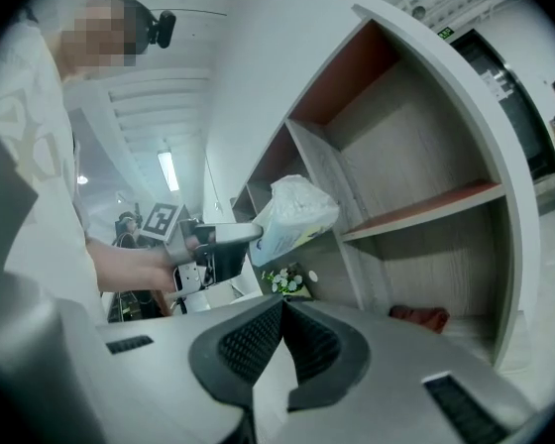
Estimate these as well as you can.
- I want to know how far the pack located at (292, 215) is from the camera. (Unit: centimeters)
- 16.6 centimeters
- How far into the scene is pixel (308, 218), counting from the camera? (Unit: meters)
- 0.163 meters
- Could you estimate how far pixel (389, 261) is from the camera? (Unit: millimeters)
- 304 millimeters
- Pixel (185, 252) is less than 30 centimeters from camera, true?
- yep
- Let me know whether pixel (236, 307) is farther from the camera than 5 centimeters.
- yep
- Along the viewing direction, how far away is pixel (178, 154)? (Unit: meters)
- 2.106 meters
